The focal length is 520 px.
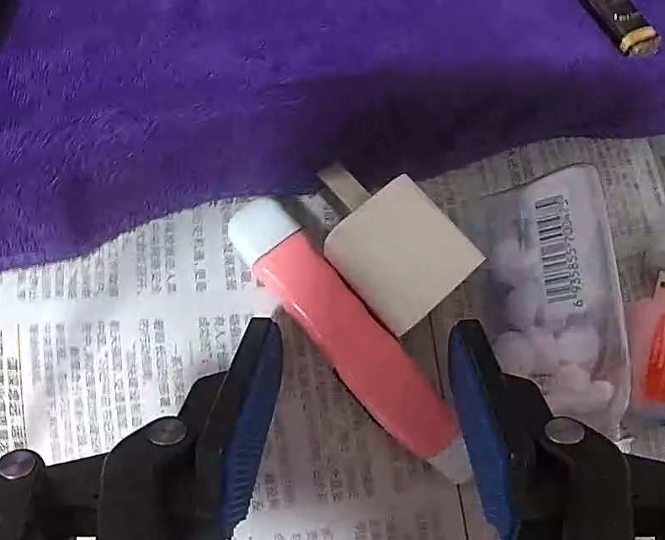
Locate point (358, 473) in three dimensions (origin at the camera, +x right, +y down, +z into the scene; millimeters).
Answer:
(6, 52, 124)

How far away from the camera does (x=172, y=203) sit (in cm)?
12.7

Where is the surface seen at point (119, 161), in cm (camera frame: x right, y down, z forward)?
(-4.8, -2.3, 10.6)

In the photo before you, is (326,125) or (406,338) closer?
(326,125)

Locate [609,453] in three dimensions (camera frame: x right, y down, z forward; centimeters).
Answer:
(4.4, 3.1, 7.1)

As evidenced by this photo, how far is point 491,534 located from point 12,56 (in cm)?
20.4

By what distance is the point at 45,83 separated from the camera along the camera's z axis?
0.136 m

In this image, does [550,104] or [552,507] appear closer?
[552,507]

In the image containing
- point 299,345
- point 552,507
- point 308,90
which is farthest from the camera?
point 299,345

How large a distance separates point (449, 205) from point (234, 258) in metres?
0.063

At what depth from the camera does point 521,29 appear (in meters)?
0.163

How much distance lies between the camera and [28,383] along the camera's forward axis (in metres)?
0.120

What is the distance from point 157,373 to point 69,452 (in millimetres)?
34

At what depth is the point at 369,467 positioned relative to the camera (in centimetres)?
12.5

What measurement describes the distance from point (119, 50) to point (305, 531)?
14.7cm

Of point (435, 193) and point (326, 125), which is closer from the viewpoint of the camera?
point (326, 125)

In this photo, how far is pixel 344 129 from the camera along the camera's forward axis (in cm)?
11.5

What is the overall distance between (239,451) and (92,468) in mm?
26

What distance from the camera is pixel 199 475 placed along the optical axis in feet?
0.247

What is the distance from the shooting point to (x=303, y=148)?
0.388 feet

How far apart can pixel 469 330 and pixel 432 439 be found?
0.029 meters

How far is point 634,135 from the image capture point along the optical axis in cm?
15.8

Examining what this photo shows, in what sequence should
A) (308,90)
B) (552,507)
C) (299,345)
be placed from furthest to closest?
(299,345)
(308,90)
(552,507)
